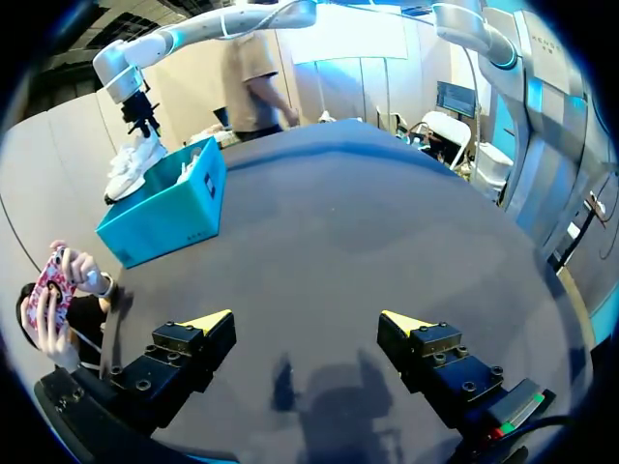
estimated depth of the surface at <180, 234> (centimeters) = 37.1
estimated depth of the surface at <217, 279> (centimeters) = 32.1
estimated depth of the surface at <441, 220> (centimeters) = 33.9
estimated depth of the surface at <397, 231> (centimeters) = 34.0
estimated depth of the surface at <304, 272> (centimeters) = 31.0
estimated depth of the surface at <472, 149> (centimeters) = 174.2
